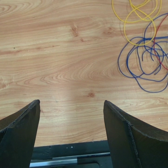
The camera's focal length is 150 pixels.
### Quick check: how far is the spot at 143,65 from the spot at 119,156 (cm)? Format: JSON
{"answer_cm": 33.6}

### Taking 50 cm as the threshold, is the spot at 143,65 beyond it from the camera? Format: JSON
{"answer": false}

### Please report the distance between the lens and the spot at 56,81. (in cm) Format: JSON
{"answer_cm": 38.5}

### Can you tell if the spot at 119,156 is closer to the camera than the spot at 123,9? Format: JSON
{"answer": true}

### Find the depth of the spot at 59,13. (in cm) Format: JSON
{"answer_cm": 39.6}

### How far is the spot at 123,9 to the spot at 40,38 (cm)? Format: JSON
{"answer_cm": 22.9}

